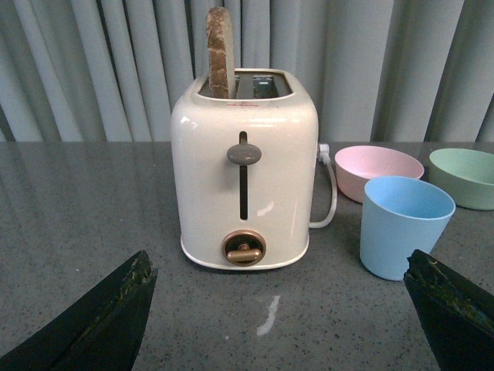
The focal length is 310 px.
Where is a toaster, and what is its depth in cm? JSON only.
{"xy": [244, 151], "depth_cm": 21.0}
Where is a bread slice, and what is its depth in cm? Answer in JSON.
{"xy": [218, 19], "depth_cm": 27.8}
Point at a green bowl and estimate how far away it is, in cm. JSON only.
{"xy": [464, 185], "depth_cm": 38.9}
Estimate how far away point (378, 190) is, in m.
0.31
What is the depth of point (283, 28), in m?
0.50
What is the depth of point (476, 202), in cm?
39.4
